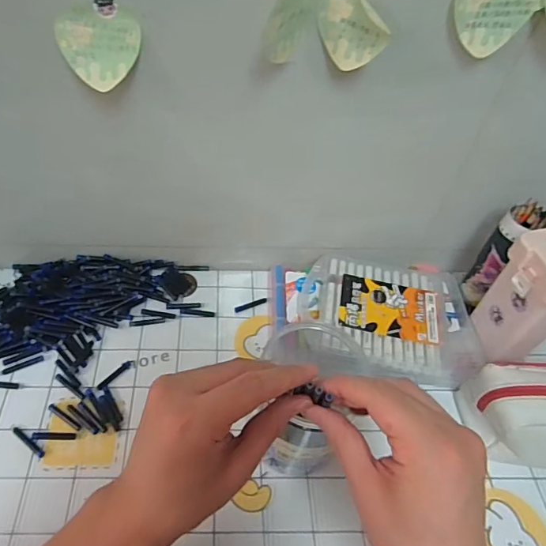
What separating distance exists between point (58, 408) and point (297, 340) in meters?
0.287

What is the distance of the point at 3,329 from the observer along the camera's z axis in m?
0.537

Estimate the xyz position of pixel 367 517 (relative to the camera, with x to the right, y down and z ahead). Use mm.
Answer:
(56, 148, 289)

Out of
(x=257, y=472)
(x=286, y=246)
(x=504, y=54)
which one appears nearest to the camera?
(x=504, y=54)

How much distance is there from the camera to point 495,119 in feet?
1.612

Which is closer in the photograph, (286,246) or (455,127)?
(455,127)

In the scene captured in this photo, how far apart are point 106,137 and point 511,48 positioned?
1.527 feet

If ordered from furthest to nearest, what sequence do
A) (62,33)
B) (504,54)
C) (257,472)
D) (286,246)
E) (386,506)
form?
(286,246) > (257,472) > (504,54) > (62,33) > (386,506)

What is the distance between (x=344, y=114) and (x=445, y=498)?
0.384 metres

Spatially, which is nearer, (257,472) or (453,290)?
(257,472)

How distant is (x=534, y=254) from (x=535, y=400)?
0.478ft

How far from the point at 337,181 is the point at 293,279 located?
0.143 meters

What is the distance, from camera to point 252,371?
0.942 feet

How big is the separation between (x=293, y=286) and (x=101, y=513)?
0.377 m

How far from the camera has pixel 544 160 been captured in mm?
544

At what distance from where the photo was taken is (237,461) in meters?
0.291

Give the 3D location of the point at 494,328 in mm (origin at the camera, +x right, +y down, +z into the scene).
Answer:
(268, 66, 581)

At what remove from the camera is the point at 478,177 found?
55.3cm

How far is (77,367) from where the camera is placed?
52.5cm

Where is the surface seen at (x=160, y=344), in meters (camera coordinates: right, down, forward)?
(-0.144, 0.091, 0.565)

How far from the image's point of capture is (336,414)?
0.321m

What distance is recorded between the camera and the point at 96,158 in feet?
1.901
